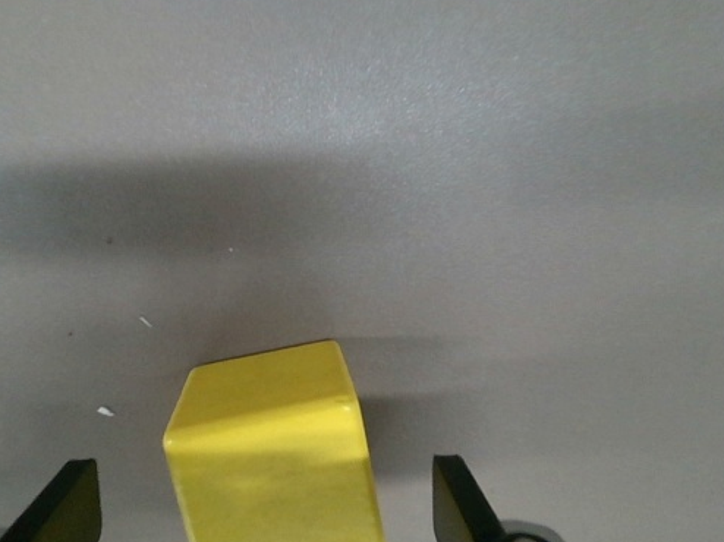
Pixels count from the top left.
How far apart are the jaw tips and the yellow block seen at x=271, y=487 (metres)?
0.018
